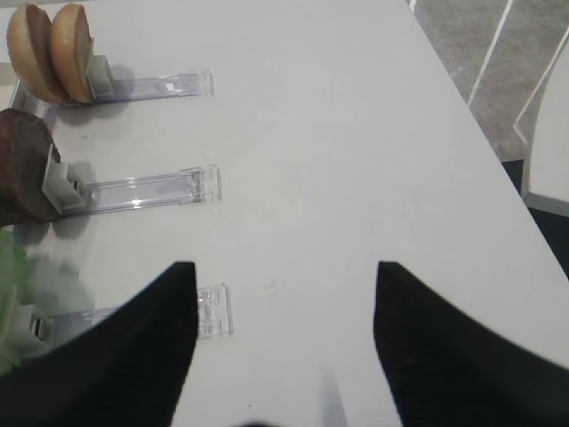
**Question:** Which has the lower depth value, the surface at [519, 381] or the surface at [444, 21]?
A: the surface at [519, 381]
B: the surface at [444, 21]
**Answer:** A: the surface at [519, 381]

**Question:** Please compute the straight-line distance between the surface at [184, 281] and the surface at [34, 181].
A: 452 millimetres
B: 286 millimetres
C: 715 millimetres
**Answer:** B: 286 millimetres

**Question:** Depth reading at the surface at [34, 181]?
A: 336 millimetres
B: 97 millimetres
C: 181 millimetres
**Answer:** A: 336 millimetres

